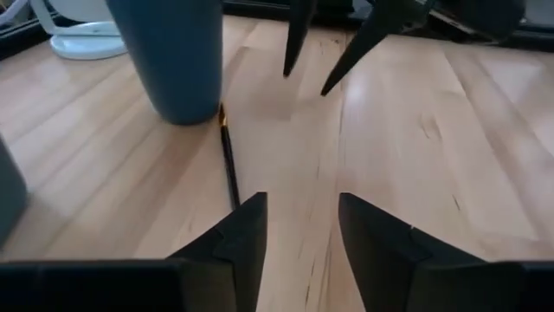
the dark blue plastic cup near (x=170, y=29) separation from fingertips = 15.0 centimeters
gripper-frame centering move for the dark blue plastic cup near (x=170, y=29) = left: 8.2 centimeters, then up: 7.3 centimeters
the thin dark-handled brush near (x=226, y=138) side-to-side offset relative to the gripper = left: 5.5 centimeters
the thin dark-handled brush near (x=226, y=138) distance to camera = 23.4 centimeters
